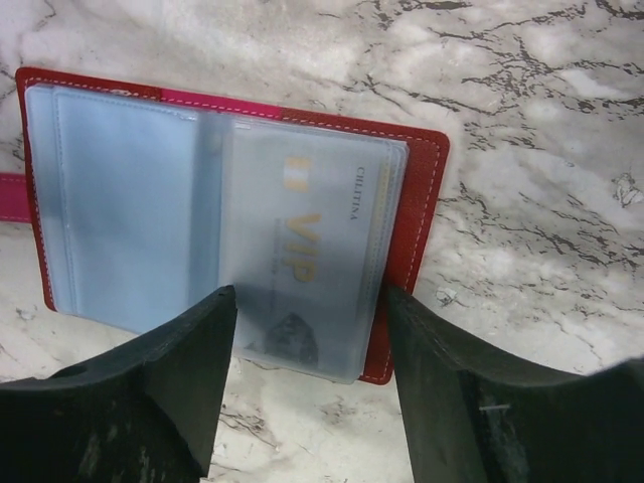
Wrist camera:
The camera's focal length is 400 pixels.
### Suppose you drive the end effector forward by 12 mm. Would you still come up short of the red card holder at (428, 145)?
yes

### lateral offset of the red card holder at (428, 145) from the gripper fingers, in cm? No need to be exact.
right by 4 cm

